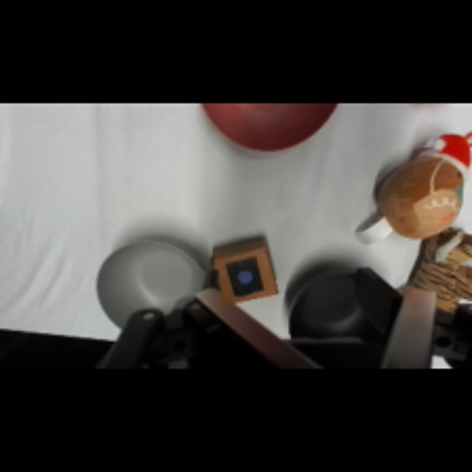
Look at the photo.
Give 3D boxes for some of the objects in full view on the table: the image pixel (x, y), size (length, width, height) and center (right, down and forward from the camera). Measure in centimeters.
brown cardboard box: [258, 247]; [8.7, 8.6, 4.2]; [1.4, 5.4, 40.6] cm

